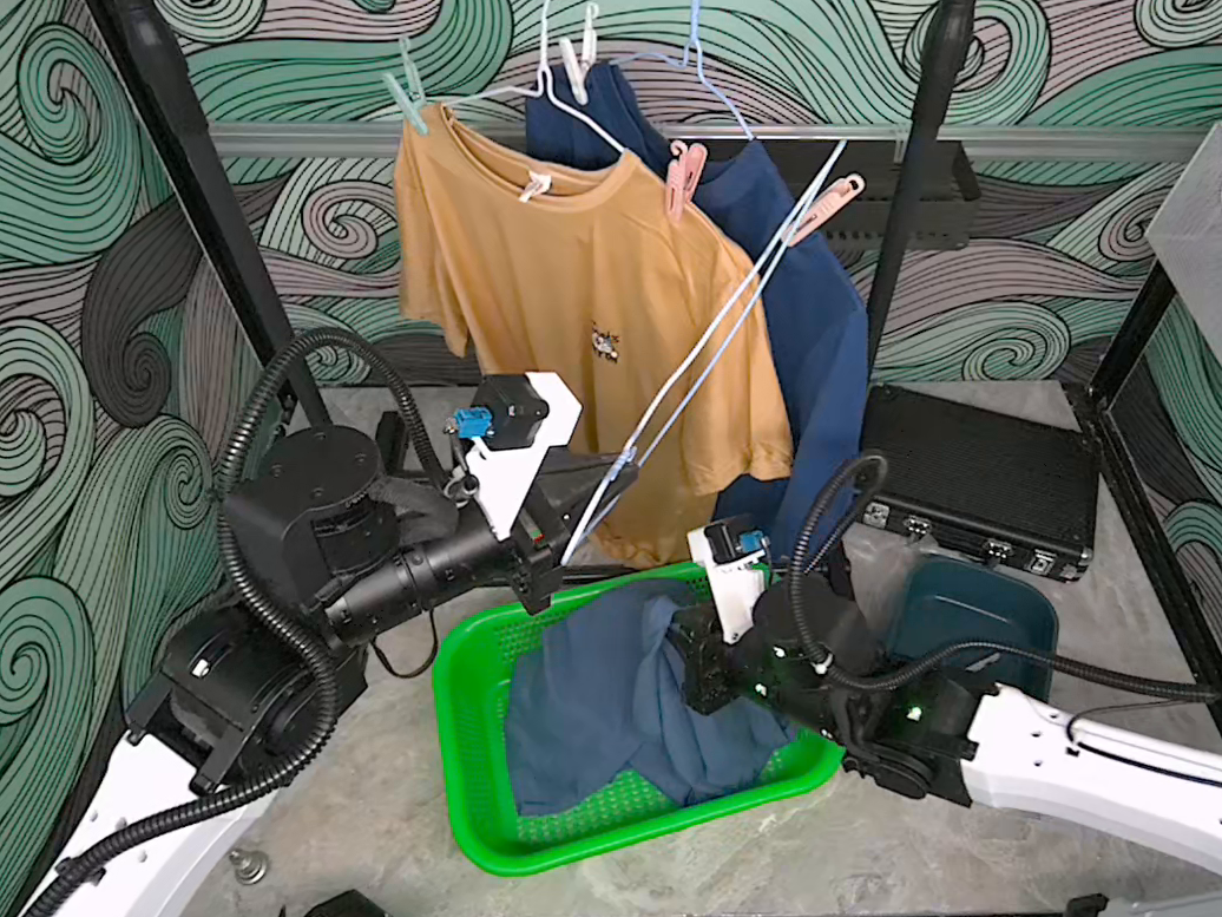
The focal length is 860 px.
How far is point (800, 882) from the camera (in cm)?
81.9
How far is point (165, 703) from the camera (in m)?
0.409
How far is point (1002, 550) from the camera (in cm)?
100.9
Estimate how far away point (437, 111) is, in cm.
72.6
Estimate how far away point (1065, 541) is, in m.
1.001
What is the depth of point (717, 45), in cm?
90.2
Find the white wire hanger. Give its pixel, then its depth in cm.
(547, 87), 62.9 cm
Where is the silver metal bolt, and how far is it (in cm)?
(251, 868), 80.5 cm
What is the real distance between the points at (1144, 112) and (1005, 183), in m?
0.158
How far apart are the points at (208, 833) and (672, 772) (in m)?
0.487
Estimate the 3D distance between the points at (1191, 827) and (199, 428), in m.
1.071
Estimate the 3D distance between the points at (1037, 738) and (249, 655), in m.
0.444
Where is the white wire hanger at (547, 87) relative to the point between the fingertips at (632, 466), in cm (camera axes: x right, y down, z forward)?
-6.5, -27.7, 7.9
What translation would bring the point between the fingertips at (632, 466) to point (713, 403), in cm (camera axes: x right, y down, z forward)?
6.1, -5.1, 15.4
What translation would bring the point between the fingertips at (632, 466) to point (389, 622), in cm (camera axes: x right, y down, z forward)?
-13.0, 8.4, -8.1
